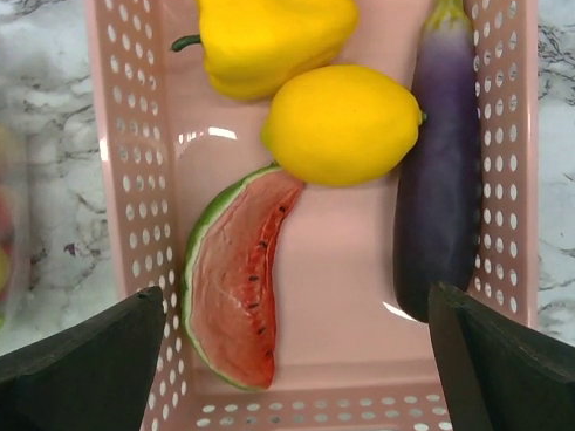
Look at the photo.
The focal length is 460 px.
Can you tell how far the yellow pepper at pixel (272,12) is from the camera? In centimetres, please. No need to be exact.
23 cm
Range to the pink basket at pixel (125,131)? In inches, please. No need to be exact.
9 in
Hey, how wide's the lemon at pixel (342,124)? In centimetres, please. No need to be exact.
8 cm
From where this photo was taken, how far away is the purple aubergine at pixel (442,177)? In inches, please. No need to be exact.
10 in
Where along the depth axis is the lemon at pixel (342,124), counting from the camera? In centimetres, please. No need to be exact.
24 cm
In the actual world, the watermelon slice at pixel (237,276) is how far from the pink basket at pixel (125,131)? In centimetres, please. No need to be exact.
11 cm
